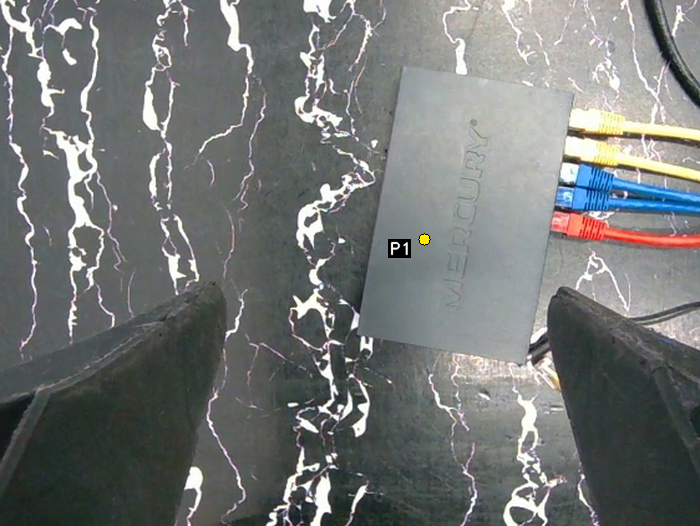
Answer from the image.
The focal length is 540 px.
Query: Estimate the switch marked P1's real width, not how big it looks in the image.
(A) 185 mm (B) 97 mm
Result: B
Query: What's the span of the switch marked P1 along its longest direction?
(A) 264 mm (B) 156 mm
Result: B
